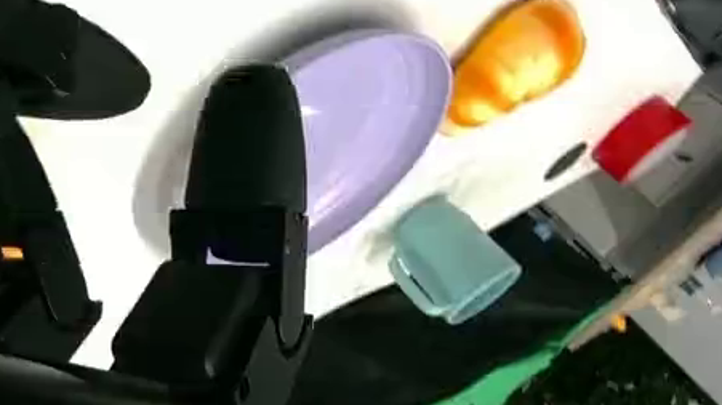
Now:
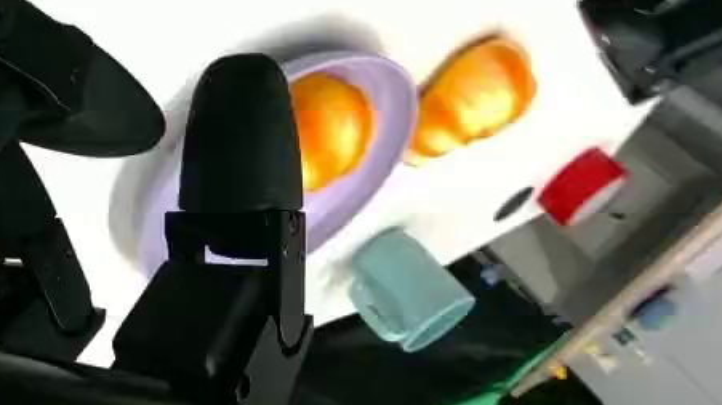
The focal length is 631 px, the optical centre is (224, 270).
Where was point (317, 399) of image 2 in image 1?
[363, 363]
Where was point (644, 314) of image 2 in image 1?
[712, 261]
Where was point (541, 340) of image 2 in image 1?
[598, 297]
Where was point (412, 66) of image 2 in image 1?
[445, 37]
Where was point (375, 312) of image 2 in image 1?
[416, 284]
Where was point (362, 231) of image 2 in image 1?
[401, 202]
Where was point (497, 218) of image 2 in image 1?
[547, 176]
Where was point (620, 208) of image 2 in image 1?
[686, 152]
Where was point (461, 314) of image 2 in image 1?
[507, 285]
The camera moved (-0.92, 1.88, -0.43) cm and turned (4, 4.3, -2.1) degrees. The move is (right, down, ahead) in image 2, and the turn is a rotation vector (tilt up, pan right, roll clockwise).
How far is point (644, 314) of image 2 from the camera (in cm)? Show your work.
Same point in image 1: (712, 261)
Lens distortion: too large to triangulate
Depth ≈ 221.0 cm
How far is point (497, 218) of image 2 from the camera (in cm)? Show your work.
Same point in image 1: (547, 176)
Lens distortion: small
With the camera's turn undone = (547, 176) rotated by (-4, -4.3, 2.1) degrees = (490, 234)
Parallax in y = 234 - 218 = 16 px
Pixels from centre = 234 - 270 = -36 px
Depth = (focal length × move down - pixels from centre × move ahead) / parallax = (631 × 1.88 - (-36) × (-0.43)) / 16 = (1186.28 - 15.48) / 16 = 1170.8 / 16 = 73.2 cm
